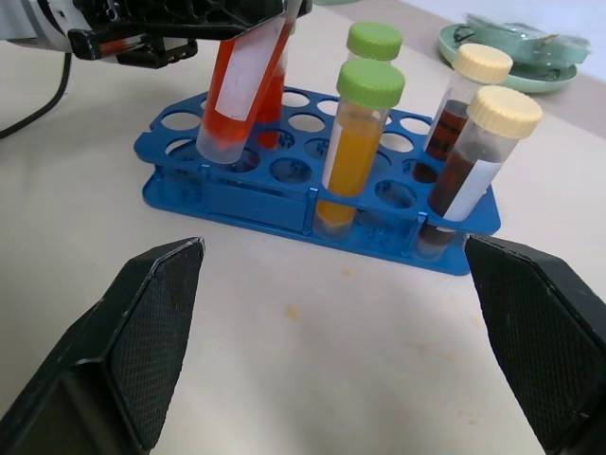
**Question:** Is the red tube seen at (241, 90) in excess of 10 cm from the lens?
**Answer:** yes

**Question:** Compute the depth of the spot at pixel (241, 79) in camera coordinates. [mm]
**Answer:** Approximately 184 mm.

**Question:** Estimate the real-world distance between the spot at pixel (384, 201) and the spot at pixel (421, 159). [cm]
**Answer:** Approximately 4.9 cm.

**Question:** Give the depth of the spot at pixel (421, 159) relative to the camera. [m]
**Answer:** I'd say 0.263 m.

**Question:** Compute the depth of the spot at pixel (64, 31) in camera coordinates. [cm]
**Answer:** I'd estimate 16.9 cm.

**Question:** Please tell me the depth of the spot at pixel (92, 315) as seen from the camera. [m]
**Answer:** Close to 0.062 m.

